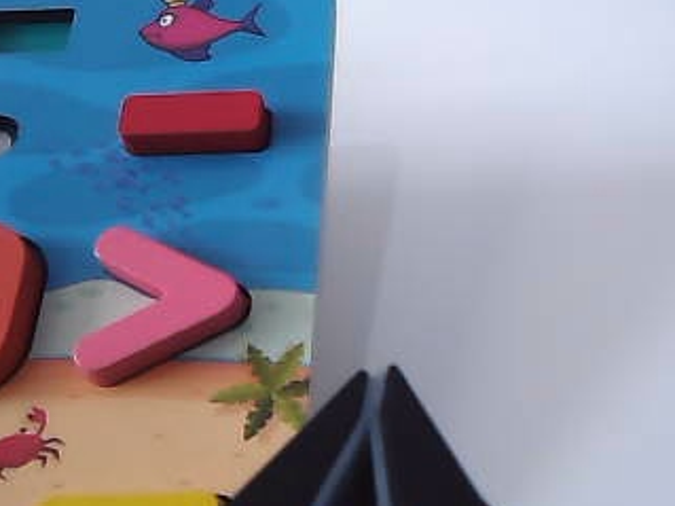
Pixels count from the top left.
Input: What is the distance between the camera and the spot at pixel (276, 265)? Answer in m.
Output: 0.215
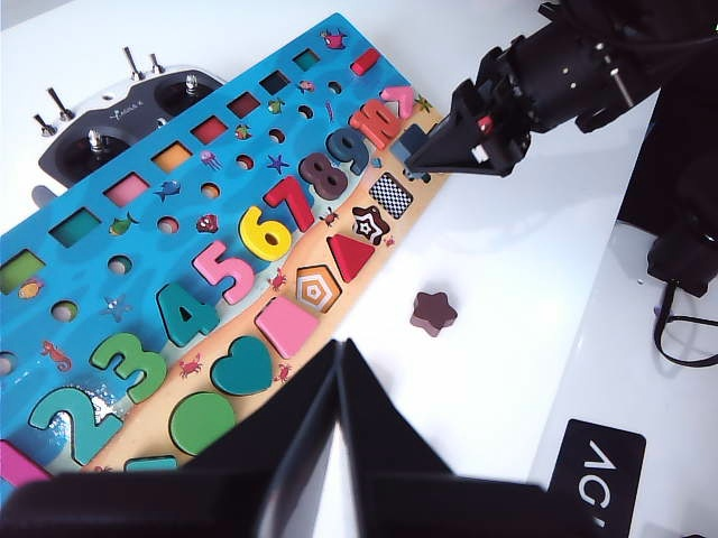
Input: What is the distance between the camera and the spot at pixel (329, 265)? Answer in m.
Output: 0.366
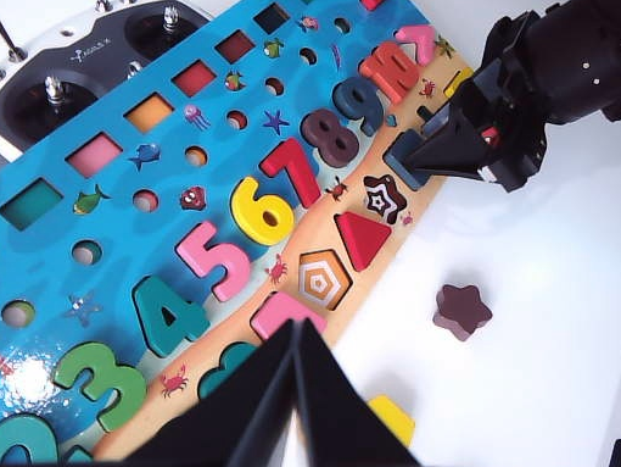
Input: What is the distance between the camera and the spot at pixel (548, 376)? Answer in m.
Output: 0.330
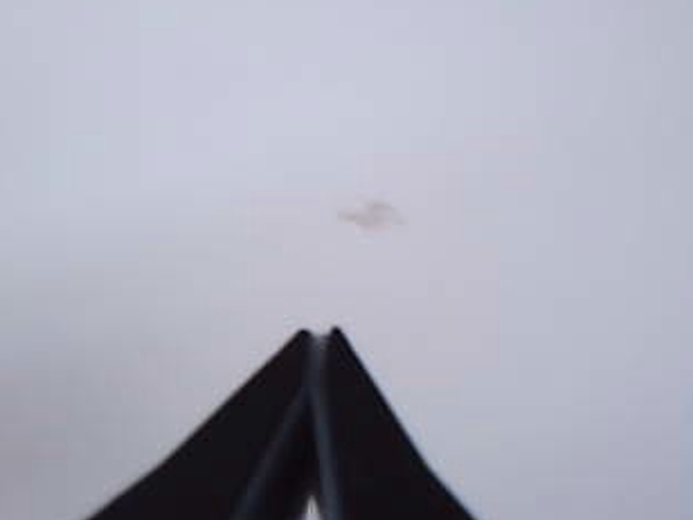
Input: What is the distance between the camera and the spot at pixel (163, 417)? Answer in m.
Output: 0.373
